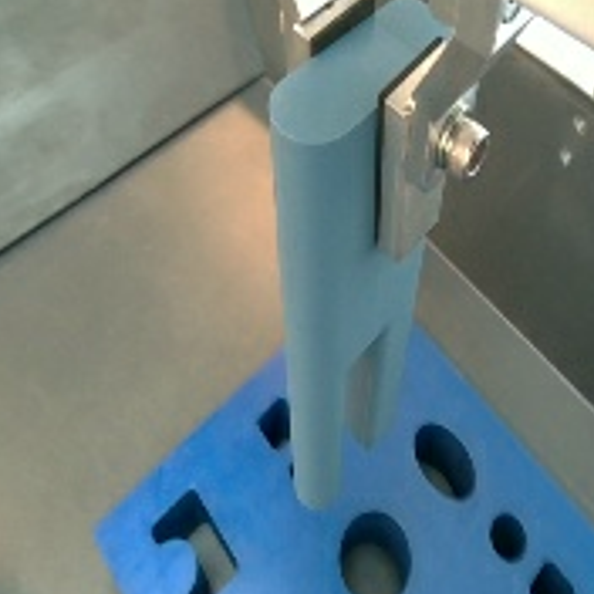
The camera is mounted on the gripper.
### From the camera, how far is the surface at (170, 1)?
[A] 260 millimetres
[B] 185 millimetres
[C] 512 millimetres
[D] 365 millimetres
C

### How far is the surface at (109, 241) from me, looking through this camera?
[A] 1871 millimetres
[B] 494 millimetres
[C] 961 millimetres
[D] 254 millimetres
B

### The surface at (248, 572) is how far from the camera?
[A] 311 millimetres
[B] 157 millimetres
A

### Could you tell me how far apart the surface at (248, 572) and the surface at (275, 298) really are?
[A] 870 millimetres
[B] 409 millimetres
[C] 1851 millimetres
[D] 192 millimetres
D

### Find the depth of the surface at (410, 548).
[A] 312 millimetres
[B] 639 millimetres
A

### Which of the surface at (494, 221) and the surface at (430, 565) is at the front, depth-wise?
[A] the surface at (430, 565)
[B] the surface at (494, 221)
A

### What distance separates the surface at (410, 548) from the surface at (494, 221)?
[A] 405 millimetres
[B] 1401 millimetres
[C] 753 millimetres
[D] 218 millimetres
D

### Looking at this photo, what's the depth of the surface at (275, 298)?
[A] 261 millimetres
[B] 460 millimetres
B

